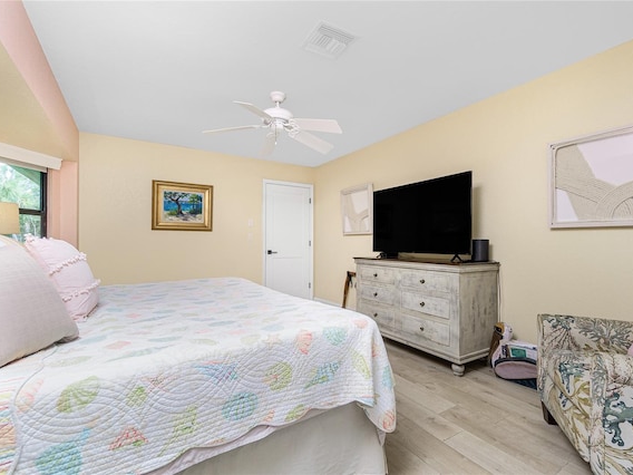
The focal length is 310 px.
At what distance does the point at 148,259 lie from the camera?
416 cm

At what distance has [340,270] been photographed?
4.76m

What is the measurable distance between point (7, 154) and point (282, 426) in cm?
350

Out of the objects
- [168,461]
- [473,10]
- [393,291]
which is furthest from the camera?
[393,291]

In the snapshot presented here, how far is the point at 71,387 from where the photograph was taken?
34.4 inches

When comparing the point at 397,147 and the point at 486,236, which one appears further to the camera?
the point at 397,147

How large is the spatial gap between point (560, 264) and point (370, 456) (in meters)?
2.03

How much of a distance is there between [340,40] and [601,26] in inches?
63.8

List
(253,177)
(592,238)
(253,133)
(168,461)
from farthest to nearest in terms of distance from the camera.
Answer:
1. (253,177)
2. (253,133)
3. (592,238)
4. (168,461)

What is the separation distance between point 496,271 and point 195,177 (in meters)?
3.95

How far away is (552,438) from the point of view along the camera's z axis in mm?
1651

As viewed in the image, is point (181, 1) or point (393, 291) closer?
point (181, 1)

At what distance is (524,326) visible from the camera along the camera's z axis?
8.30ft

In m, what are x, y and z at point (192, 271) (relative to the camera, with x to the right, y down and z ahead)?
(-1.74, 0.48, 4.44)

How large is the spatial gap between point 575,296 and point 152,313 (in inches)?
113

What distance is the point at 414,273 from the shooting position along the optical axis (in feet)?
9.40

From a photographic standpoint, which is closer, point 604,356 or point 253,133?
point 604,356

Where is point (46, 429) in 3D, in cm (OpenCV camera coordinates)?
(-69, 50, 83)

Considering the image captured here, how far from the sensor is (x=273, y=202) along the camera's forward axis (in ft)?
16.7

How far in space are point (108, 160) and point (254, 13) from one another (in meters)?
3.07

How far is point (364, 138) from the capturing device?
3.95 meters

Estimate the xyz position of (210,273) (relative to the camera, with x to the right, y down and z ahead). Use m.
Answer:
(-1.54, 0.53, 4.56)

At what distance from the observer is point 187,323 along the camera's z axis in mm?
1479
